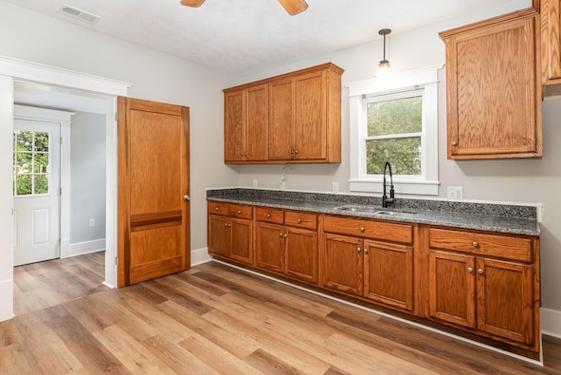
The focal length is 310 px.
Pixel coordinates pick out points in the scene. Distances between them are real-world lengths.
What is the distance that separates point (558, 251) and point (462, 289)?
911 millimetres

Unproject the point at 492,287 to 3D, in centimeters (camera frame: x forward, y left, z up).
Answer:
(217, -148, -70)

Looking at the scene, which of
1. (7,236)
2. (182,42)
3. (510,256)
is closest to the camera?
(510,256)

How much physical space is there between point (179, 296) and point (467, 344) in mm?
2557

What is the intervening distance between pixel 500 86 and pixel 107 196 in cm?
389

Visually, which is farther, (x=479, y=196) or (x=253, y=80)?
(x=253, y=80)

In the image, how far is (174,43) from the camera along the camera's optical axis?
346 cm

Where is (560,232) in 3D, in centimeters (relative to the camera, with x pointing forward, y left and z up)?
(245, -221, -35)

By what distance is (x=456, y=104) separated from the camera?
2557 millimetres

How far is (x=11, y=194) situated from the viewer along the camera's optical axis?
2679 millimetres

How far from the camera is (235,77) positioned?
4.65 metres

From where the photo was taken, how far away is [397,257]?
2.59 metres

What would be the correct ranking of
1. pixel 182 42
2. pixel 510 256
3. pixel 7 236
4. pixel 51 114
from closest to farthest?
pixel 510 256 → pixel 7 236 → pixel 182 42 → pixel 51 114

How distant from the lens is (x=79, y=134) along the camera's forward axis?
187 inches

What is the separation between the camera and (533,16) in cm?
225

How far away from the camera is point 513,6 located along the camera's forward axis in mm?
2599

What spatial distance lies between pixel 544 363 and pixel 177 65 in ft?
14.8

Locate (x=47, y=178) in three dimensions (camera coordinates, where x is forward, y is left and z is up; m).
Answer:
(4.47, 3.46, 0.13)

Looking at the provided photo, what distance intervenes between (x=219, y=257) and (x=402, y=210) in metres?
2.49

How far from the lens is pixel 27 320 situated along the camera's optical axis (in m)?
2.59

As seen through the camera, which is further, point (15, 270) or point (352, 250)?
point (15, 270)

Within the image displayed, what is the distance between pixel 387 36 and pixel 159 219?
129 inches

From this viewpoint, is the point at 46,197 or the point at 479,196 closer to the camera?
the point at 479,196
